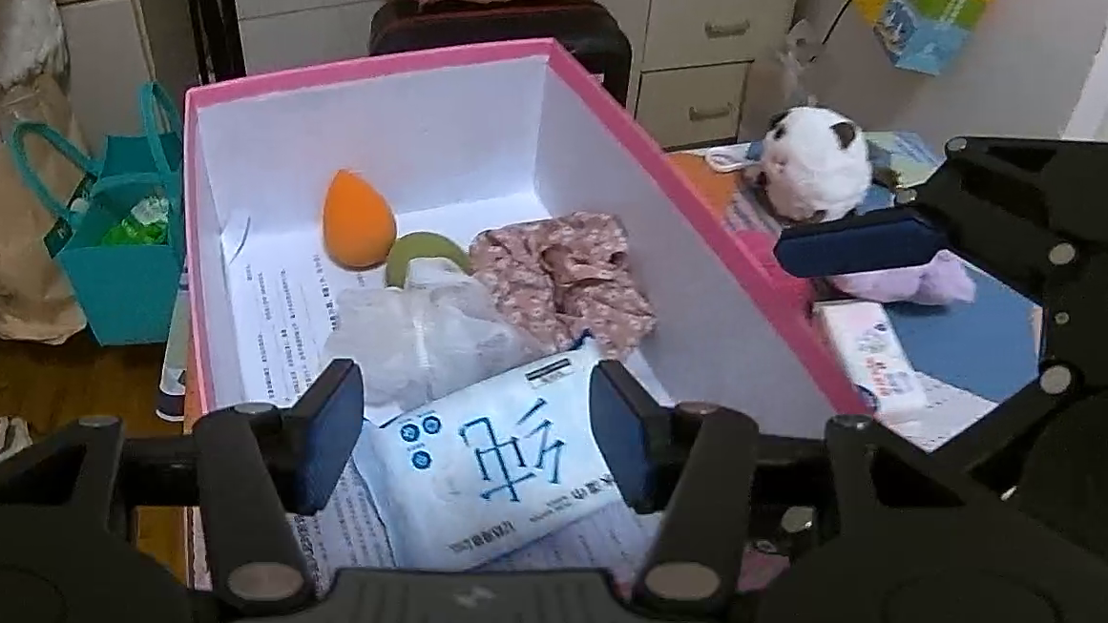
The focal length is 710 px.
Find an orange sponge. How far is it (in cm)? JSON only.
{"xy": [357, 217], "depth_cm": 38.4}
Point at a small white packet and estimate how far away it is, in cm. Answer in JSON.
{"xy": [485, 470], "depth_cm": 28.1}
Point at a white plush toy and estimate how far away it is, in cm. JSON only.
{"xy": [813, 169], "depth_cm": 41.1}
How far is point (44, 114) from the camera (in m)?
0.948
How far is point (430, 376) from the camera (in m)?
0.306
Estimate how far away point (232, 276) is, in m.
0.387
